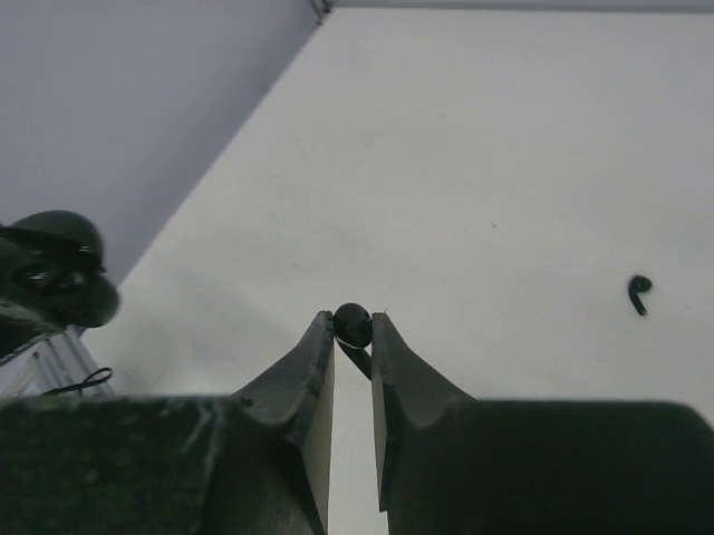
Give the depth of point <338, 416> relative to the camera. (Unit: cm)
41.4 centimeters
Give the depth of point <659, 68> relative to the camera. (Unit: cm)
42.1 centimeters
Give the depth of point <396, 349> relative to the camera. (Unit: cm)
10.8 centimeters
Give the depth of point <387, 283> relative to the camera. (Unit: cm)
45.4 centimeters
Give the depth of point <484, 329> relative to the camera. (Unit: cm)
38.8 centimeters
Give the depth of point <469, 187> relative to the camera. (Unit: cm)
46.2 centimeters
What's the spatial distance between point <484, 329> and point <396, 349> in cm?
30.0 centimeters
